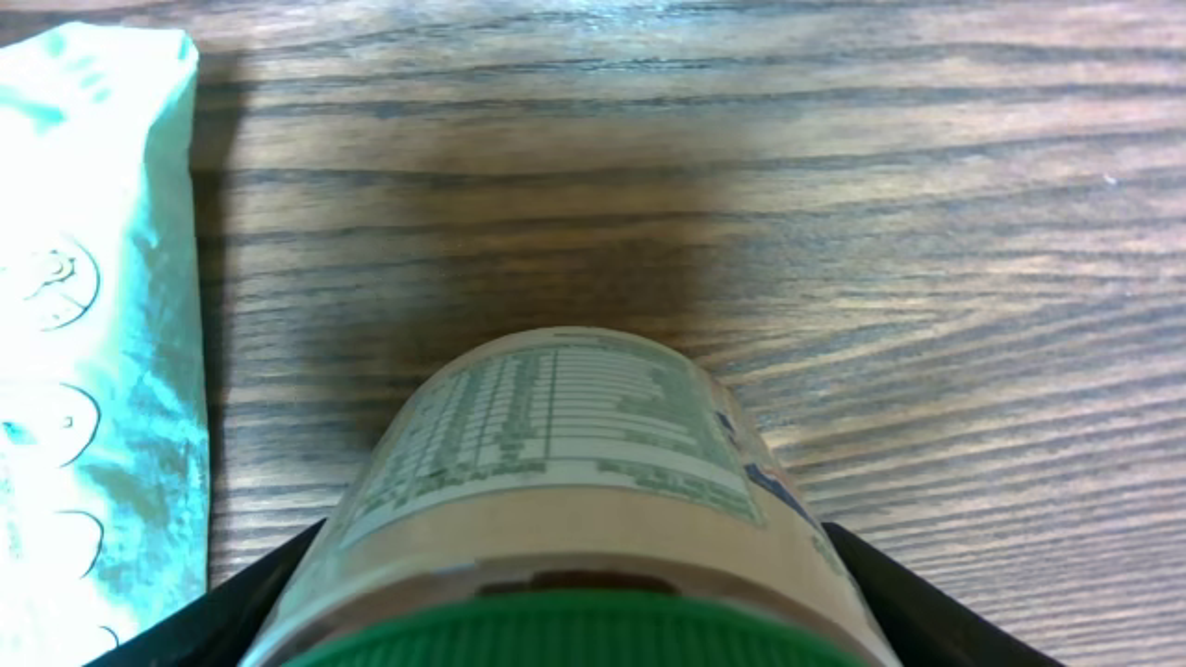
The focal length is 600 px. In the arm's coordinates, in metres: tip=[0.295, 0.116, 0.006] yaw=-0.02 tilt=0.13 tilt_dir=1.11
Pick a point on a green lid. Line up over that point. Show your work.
Green lid: pixel (575, 629)
Going straight down, the gripper lands at: (582, 500)
Error right in the image: about -0.003 m
Error up in the image: about 0.026 m, after correcting for the viewing angle (in raw pixels, the point is below the landing spot)
Image right, in the arm's axes = (cos(yaw), sin(yaw)) = (cos(-0.02), sin(-0.02)) = (1.000, -0.020)
Image up, in the arm's axes = (-sin(yaw), cos(yaw)) = (0.020, 1.000)
Move = error right * image right + error up * image up = -0.003 * (1.000, -0.020) + 0.026 * (0.020, 1.000) = (-0.002, 0.026) m
New position = tip + move = (0.295, 0.116) + (-0.002, 0.026) = (0.293, 0.142) m
Length of the move = sqrt((-0.002)^2 + 0.026^2) = 0.026 m
Lined up before moving (within 0.02 m)? 0.026 >= 0.02, so no
